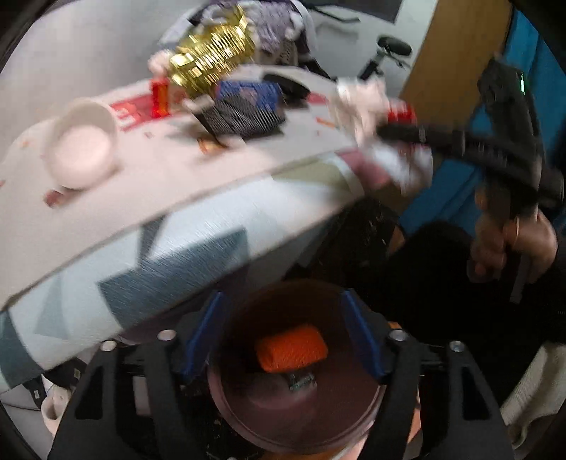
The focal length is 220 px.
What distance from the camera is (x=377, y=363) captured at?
64mm

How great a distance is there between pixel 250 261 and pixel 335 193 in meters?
0.115

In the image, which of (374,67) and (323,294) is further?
(374,67)

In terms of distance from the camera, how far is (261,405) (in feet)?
1.203

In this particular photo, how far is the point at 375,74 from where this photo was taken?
89.8 cm

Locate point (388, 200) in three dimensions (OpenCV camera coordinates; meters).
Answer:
(0.566, -0.182, 1.044)

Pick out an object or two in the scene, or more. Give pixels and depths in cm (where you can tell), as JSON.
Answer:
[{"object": "round brown bin", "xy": [297, 382], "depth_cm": 42.0}, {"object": "orange scrap", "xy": [292, 347]}]

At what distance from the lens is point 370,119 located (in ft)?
0.466

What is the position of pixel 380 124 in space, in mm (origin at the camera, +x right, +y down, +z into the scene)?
(78, -88, 144)

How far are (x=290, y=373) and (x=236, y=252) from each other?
417 mm

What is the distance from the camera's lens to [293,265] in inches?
29.25

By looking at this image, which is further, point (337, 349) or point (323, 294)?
point (337, 349)

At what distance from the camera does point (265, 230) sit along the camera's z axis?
0.171 m

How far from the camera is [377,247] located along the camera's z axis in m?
0.864

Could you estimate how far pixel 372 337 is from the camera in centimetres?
7.7

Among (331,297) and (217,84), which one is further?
(331,297)

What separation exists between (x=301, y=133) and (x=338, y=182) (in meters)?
0.095

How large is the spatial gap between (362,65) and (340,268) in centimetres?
133.0
